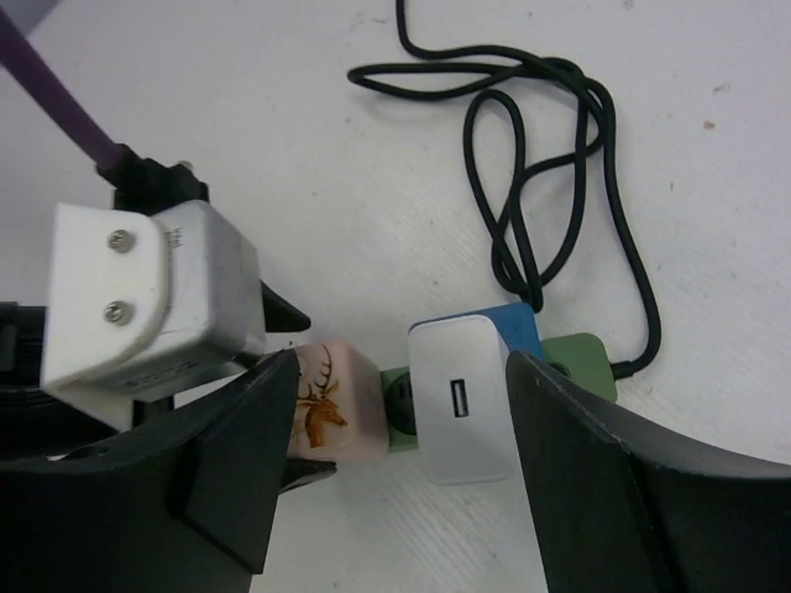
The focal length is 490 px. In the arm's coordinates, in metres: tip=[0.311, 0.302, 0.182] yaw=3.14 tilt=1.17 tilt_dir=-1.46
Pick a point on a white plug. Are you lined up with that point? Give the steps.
White plug: pixel (457, 352)
Going straight down, the gripper lands at: (419, 373)
Error right in the picture ≈ 0.013 m
Error up in the picture ≈ 0.007 m
Picture right, in the arm's axes = (cos(yaw), sin(yaw)) = (cos(3.14), sin(3.14)) = (-1.000, 0.002)
Picture up, in the arm's axes = (-sin(yaw), cos(yaw)) = (-0.002, -1.000)
Move = error right × picture right + error up × picture up = 0.013 × (-1.000, 0.002) + 0.007 × (-0.002, -1.000) = (-0.013, -0.007) m
Goal = tip + move = (0.311, 0.302) + (-0.013, -0.007) = (0.298, 0.295) m
Length of the move = √((-0.013)² + (-0.007)²) = 0.015 m
Lined up (within 0.02 m)? 0.015 < 0.02, so yes
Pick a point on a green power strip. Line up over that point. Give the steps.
Green power strip: pixel (577, 355)
Going straight down, the gripper lands at: (419, 373)
Error right in the picture ≈ 0.064 m
Error up in the picture ≈ 0.023 m
Picture right, in the arm's axes = (cos(yaw), sin(yaw)) = (cos(3.14), sin(3.14)) = (-1.000, 0.002)
Picture up, in the arm's axes = (-sin(yaw), cos(yaw)) = (-0.002, -1.000)
Move = error right × picture right + error up × picture up = 0.064 × (-1.000, 0.002) + 0.023 × (-0.002, -1.000) = (-0.064, -0.023) m
Goal = tip + move = (0.311, 0.302) + (-0.064, -0.023) = (0.247, 0.279) m
Length of the move = √((-0.064)² + (-0.023)²) = 0.068 m
Lined up already (within 0.02 m)? 0.068 ≥ 0.02, so no
